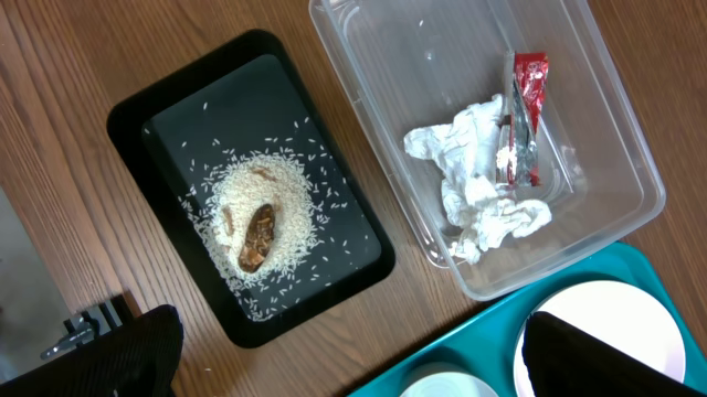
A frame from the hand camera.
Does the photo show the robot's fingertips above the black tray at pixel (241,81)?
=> No.
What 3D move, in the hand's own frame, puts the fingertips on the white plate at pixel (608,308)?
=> Move the gripper 27.9 cm to the right, 20.7 cm down and 22.8 cm forward.
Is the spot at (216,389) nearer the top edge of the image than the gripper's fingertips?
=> No.
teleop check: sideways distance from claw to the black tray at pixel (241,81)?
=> About 11.8 cm to the left.
